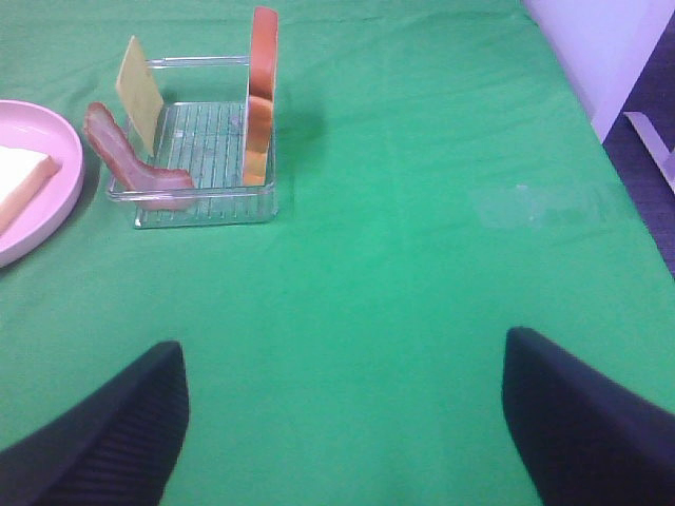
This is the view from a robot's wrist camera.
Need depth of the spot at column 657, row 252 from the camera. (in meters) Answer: Close to 0.446 meters.
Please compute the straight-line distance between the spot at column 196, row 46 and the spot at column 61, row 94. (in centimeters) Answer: 15.8 centimeters
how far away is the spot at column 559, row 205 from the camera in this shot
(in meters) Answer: 0.478 meters.
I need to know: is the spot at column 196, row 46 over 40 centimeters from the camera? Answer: Yep.
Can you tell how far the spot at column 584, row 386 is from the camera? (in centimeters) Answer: It's roughly 9.0 centimeters from the lens.
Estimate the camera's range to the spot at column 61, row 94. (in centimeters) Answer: Maybe 56.5 centimeters.
